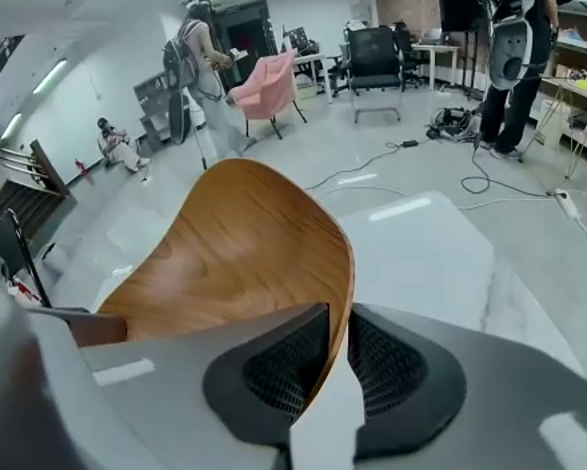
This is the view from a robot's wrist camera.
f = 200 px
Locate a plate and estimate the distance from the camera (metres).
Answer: This photo doesn't show any plate.
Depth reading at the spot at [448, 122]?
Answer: 1.29 m
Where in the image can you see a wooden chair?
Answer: [231, 243]
